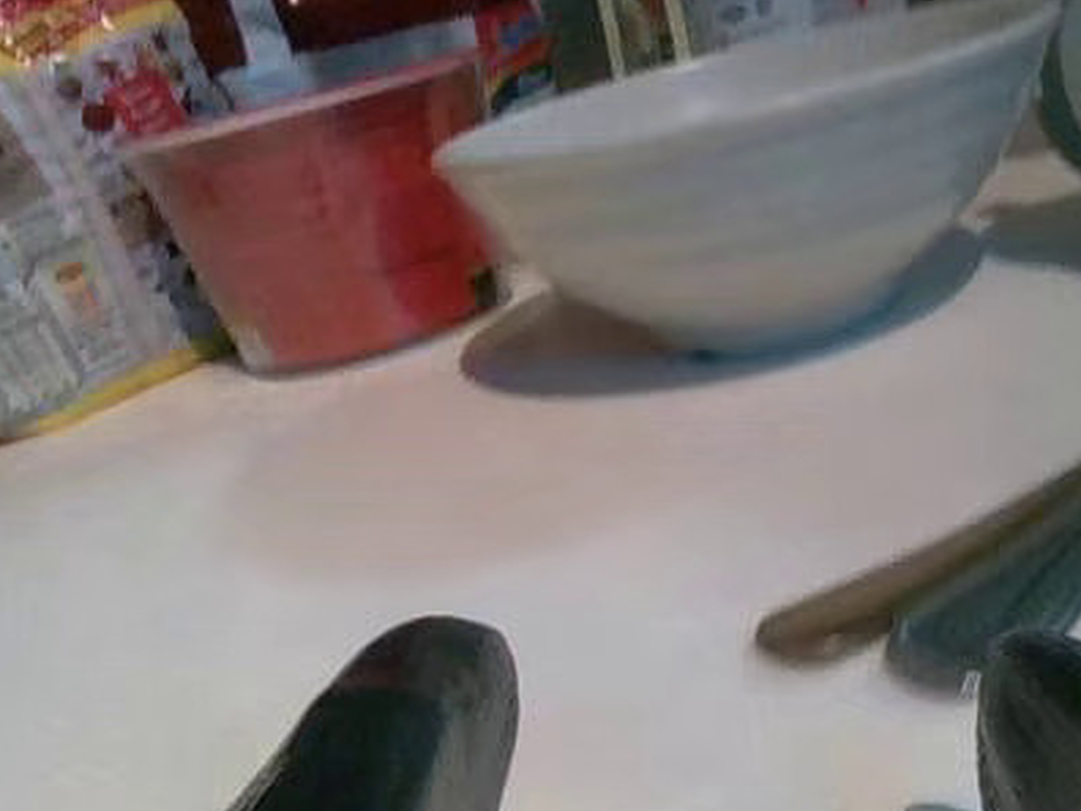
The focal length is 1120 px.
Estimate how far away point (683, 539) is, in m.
0.21
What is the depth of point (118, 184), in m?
0.41
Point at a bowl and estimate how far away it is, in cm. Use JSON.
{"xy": [326, 238], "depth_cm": 36.5}
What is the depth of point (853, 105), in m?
0.23
